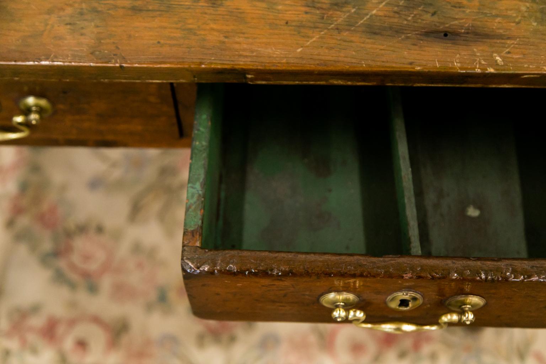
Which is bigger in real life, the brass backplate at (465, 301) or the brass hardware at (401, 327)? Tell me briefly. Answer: my pick is the brass hardware
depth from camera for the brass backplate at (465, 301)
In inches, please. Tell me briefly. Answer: It's about 26.3in away.
